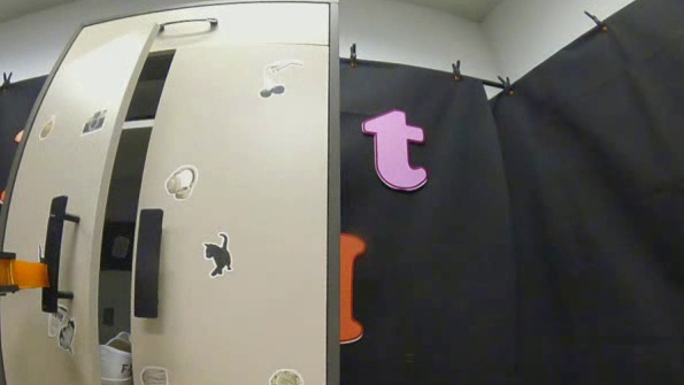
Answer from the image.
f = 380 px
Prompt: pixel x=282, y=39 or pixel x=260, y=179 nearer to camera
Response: Pixel x=260, y=179

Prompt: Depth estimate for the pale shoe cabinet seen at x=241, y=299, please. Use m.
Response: 0.407 m

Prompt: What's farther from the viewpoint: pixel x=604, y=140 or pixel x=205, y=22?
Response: Pixel x=604, y=140

